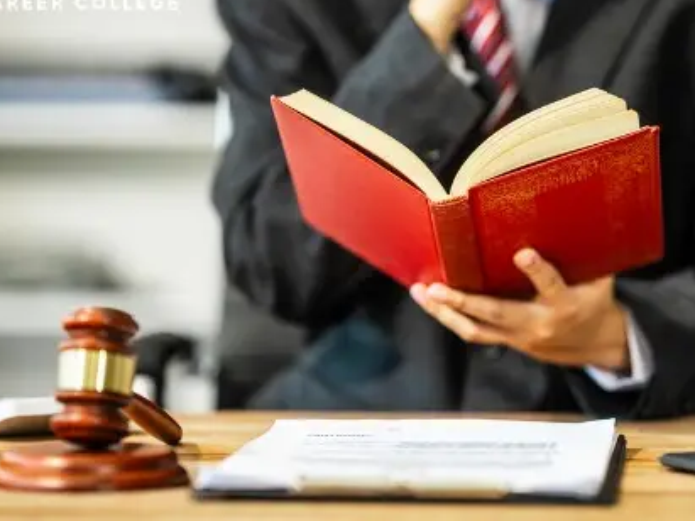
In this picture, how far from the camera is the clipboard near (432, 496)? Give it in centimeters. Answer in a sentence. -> The clipboard near (432, 496) is at a depth of 130.9 centimeters.
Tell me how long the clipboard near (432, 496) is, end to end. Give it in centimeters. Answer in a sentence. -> The maximum extent of the clipboard near (432, 496) is roughly 26.0 centimeters.
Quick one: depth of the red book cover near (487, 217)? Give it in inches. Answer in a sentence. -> The camera is separated from the red book cover near (487, 217) by 63.7 inches.
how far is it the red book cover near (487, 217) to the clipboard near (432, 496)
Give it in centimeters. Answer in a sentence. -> Measured in 3D, the distance from the red book cover near (487, 217) to the clipboard near (432, 496) is 35.2 centimeters.
